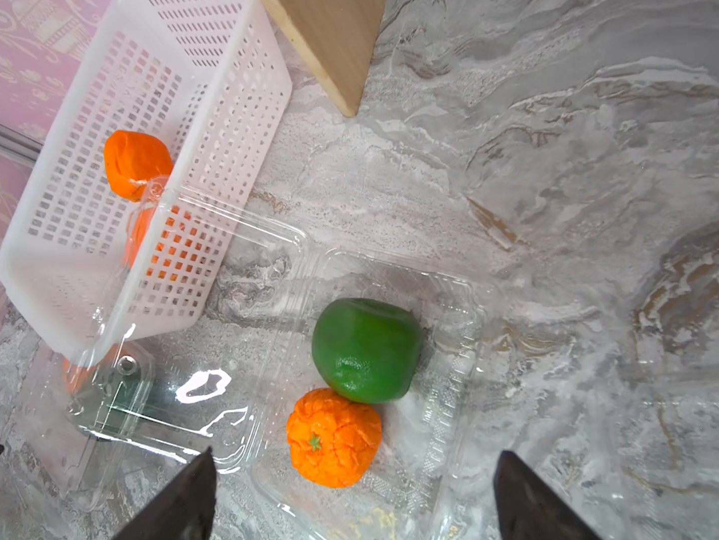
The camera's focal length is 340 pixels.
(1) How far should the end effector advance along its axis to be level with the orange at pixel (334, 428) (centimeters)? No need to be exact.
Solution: 9
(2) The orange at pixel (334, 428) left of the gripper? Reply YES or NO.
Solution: YES
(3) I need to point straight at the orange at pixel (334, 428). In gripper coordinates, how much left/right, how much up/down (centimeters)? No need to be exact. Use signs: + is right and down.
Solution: -1, 9
